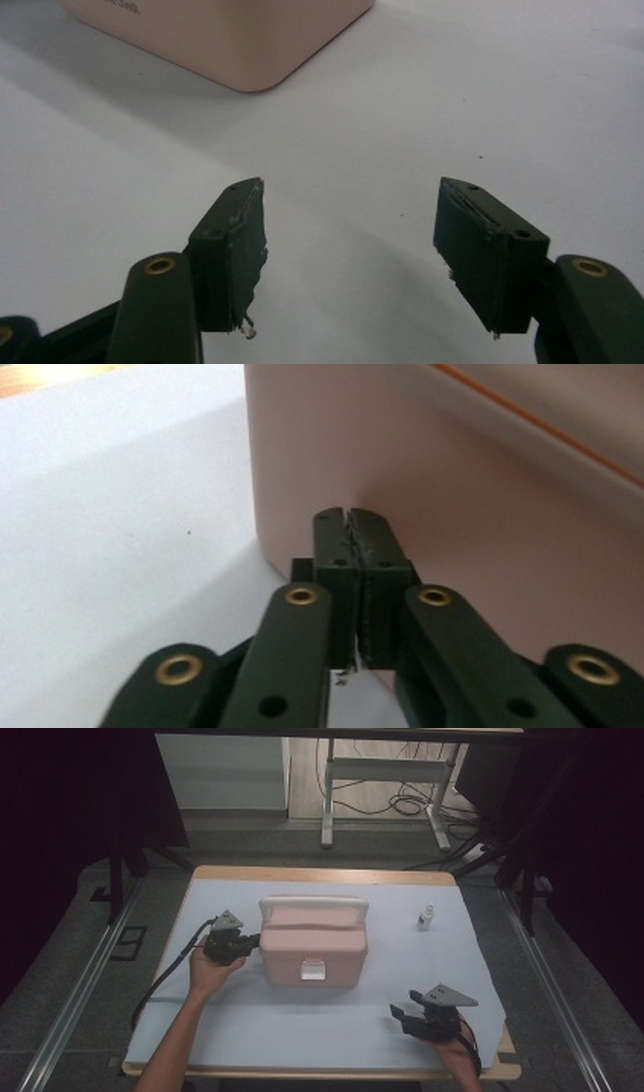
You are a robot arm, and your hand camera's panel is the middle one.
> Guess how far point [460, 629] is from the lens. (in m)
0.066 metres
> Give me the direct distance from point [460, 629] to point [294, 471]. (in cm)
8.6 centimetres
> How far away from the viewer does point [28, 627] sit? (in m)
0.156 metres
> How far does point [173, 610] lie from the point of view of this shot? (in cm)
16.7 centimetres
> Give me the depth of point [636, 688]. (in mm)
55 millimetres
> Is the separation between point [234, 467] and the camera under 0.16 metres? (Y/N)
N
